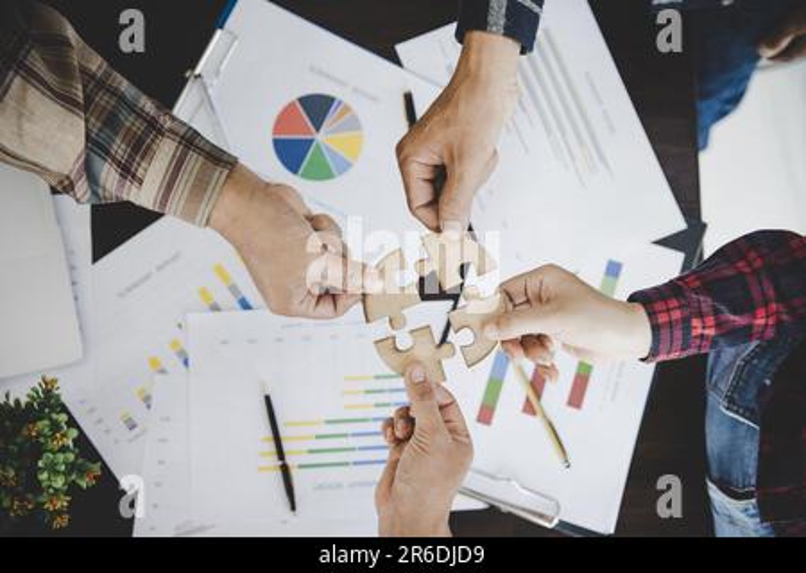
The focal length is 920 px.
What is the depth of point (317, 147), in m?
0.804
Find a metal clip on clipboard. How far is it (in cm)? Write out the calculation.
Location: (203, 88)
Edge pixels: (203, 135), (219, 29)
Apparent size = sqrt((219 - 203)**2 + (135 - 29)**2) = 107 px
Real size ~ 9.3 cm
Depth = focal length * real size / apparent size = 920 * 9.3 / 107 = 80.0 cm
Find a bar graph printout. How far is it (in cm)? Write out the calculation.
Location: (568, 403)
Edge pixels: (529, 486), (647, 246)
Apparent size = sqrt((647 - 529)**2 + (486 - 246)**2) = 267 px
Real size ~ 23.5 cm
Depth = focal length * real size / apparent size = 920 * 23.5 / 267 = 81.0 cm
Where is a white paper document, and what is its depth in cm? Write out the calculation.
Location: (307, 412)
Edge pixels: (235, 316), (342, 534)
Apparent size = sqrt((342 - 235)**2 + (534 - 316)**2) = 243 px
Real size ~ 21.3 cm
Depth = focal length * real size / apparent size = 920 * 21.3 / 243 = 80.6 cm
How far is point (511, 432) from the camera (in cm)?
80.5
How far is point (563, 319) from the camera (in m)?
0.753
